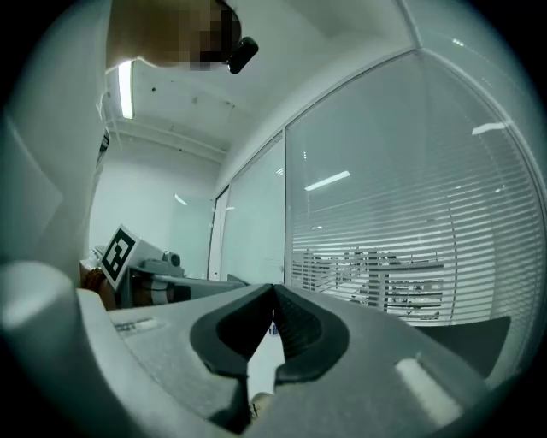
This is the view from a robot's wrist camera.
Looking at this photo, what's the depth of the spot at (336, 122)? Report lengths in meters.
0.633 m.
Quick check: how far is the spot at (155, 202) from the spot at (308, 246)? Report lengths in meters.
2.661 m.
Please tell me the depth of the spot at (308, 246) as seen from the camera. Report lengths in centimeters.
67.0 cm.
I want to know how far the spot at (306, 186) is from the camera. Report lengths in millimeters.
755 mm.
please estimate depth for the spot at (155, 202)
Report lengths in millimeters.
1851 mm.
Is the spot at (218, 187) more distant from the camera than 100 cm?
Yes.
